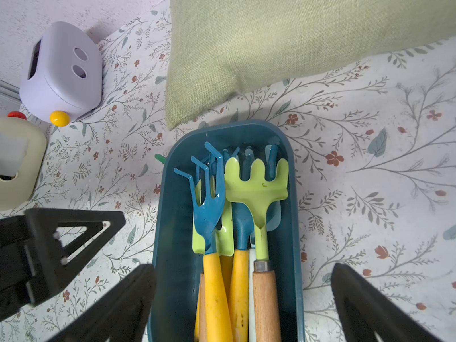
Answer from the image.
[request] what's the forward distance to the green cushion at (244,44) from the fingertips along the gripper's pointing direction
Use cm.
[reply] 16.2
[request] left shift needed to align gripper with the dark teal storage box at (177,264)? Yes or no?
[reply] yes
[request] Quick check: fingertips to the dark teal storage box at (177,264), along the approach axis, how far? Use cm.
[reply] 10.4
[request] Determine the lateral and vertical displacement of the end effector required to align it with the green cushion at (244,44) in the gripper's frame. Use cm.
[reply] left by 0.1; up by 10.5
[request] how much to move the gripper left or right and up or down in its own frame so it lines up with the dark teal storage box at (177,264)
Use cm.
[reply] left by 8.5; down by 12.4
